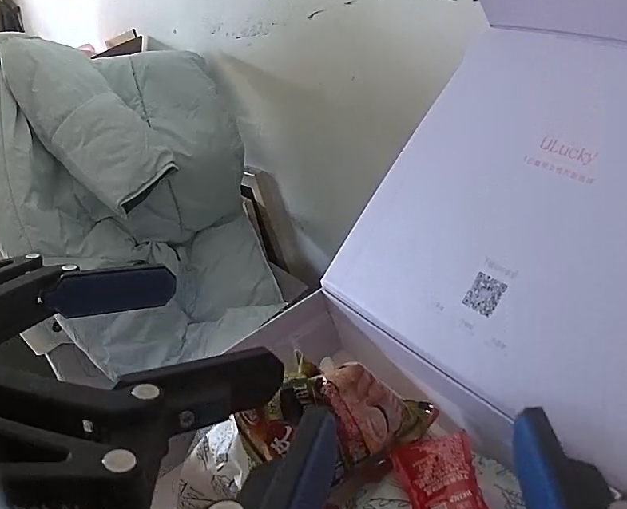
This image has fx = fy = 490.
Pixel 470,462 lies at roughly 19.8 centimetres from the camera.
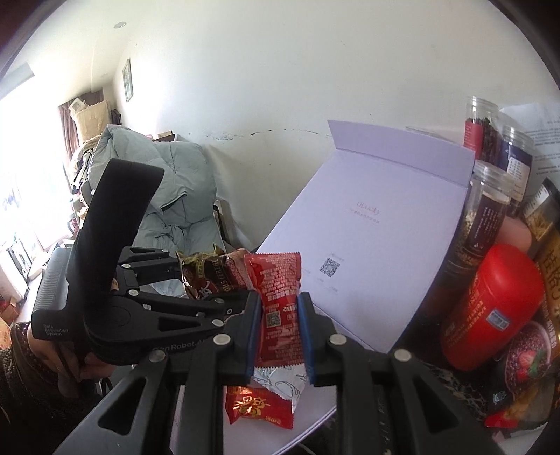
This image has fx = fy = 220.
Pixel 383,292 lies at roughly 20.2 centimetres from the camera.
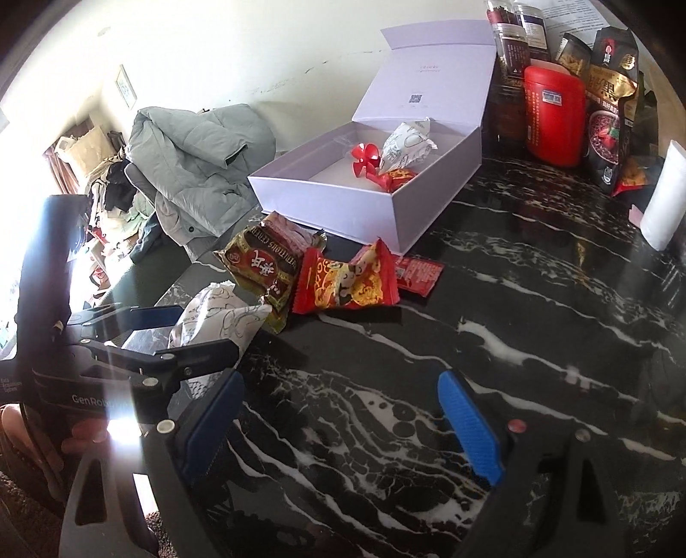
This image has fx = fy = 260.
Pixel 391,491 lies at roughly 11.1 centimetres from the camera.
